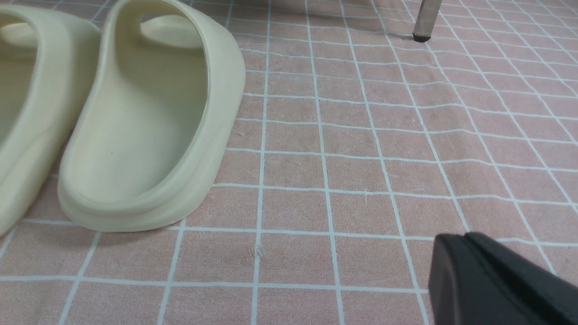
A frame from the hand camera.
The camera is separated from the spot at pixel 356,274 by 10.3 inches.
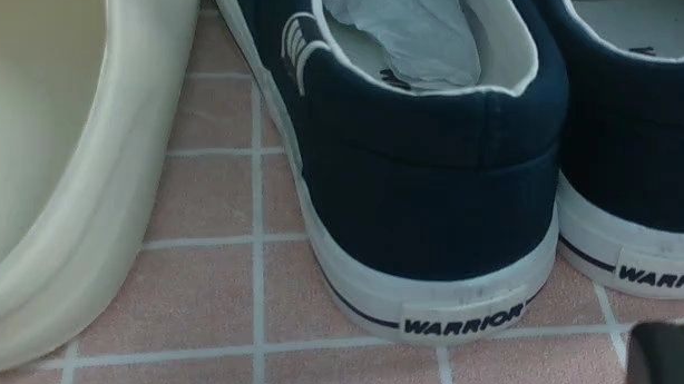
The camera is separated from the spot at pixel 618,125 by 10.4 inches.
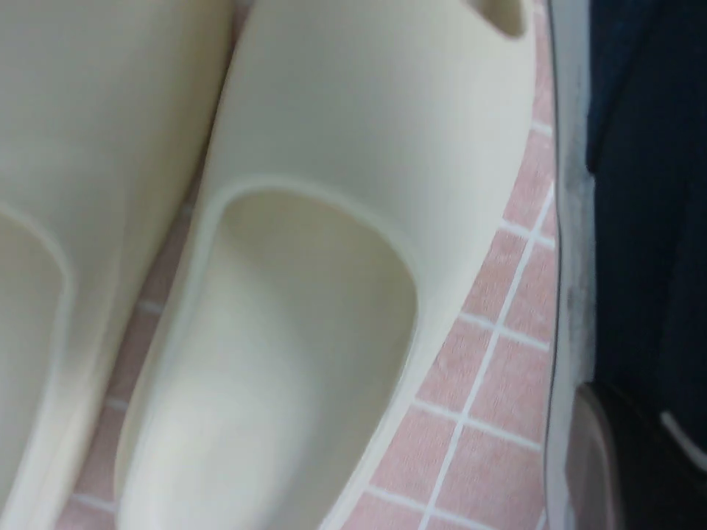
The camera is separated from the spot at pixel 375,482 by 11.3 inches.
